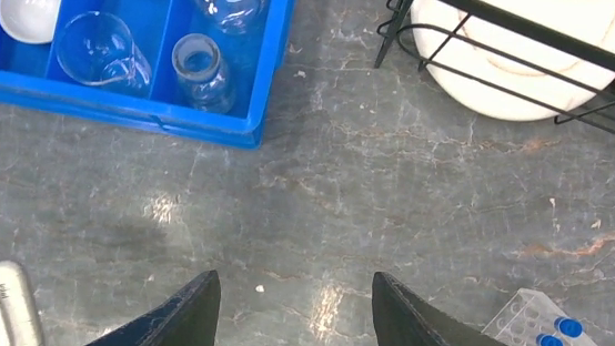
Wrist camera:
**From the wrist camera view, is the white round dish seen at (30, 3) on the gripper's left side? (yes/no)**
Yes.

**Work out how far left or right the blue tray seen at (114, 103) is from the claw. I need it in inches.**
That's 5.2 in to the left.

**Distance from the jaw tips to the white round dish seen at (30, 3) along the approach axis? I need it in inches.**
Estimated 12.1 in.

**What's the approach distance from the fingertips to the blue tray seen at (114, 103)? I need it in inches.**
About 7.4 in, forward only.

